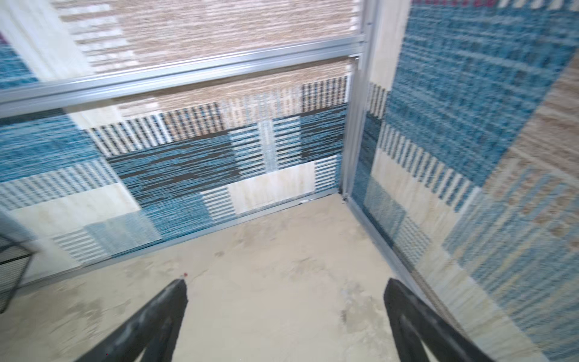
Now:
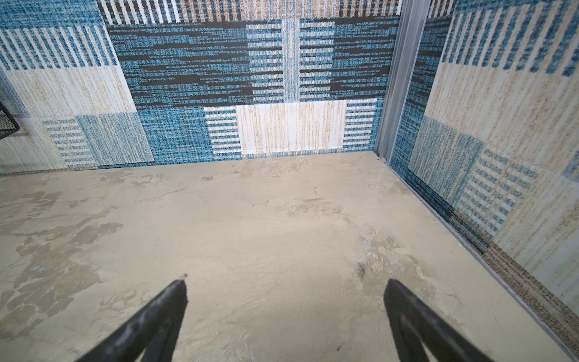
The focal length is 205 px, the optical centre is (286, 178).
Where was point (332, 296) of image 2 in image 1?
[330, 340]
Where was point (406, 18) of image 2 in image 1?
[352, 103]
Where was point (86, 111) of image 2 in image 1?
[93, 220]
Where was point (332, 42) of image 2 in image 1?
[299, 128]
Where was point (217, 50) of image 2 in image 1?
[206, 152]
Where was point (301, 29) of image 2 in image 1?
[274, 125]
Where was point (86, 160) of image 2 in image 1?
[99, 255]
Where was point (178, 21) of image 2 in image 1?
[170, 141]
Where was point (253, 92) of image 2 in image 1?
[240, 173]
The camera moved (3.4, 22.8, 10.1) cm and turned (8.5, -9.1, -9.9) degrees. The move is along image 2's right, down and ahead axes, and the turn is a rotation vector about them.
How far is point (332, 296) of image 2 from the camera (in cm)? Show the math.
Match in image 1: (330, 340)
Lens distortion: small, but non-square pixels can throw off triangulation
Estimated depth ≈ 21.4 cm
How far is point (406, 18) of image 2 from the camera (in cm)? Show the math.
Match in image 1: (352, 103)
Lens distortion: small, but non-square pixels can throw off triangulation
Estimated depth ≈ 38.5 cm
